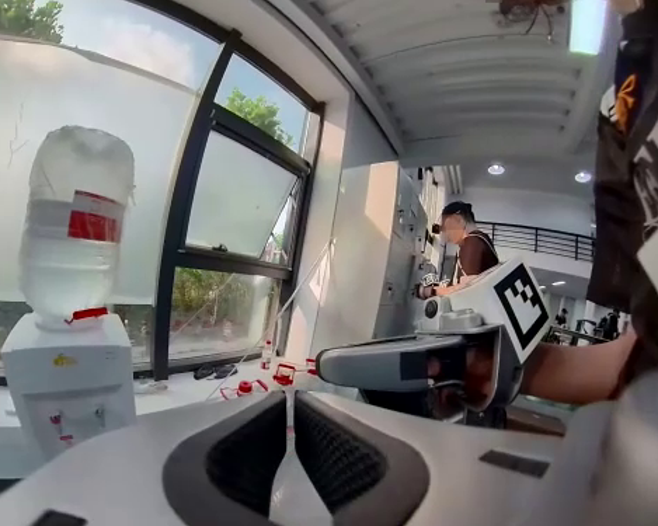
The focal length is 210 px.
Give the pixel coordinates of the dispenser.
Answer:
(68,380)

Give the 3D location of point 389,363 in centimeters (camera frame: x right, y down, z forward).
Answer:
(4.3, 6.8, 13.6)

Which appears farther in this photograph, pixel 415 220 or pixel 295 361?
pixel 415 220

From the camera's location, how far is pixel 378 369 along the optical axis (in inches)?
5.38

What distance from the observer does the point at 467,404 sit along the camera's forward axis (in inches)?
5.37

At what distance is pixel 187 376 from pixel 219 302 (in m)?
0.514

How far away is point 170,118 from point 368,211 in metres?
1.281

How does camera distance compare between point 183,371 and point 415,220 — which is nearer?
point 183,371

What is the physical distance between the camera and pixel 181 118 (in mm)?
880

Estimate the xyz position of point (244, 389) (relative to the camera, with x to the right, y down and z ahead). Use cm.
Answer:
(-37.7, 58.9, 82.6)

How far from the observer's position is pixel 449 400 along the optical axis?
15.2 cm

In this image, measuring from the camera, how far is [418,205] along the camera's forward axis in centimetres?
179.0

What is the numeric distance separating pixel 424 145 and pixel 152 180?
2951 millimetres

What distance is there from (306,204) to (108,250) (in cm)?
144.3

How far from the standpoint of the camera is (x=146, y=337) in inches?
32.17

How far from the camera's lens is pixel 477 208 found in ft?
18.636

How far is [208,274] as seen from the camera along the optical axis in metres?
1.158
